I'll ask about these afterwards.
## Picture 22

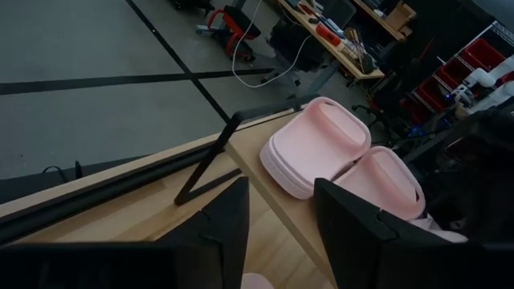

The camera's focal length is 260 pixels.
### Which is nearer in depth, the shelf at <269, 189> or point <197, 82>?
The shelf at <269, 189>

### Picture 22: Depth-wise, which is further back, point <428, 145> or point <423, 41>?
Point <423, 41>

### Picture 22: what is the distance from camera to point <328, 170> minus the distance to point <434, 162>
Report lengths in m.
-2.35 m

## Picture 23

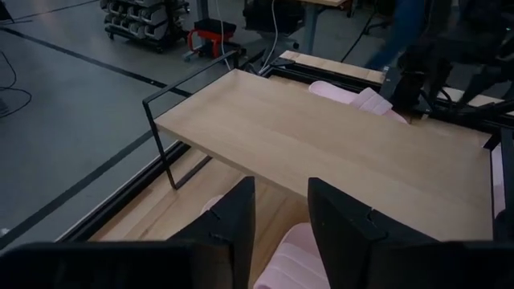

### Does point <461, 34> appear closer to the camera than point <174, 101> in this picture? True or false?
True

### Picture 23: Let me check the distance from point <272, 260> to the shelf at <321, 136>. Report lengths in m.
0.17 m

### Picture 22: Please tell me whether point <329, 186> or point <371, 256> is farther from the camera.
Point <329, 186>

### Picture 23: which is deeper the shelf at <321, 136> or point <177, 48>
Point <177, 48>

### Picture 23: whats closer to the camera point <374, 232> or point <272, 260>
Point <374, 232>

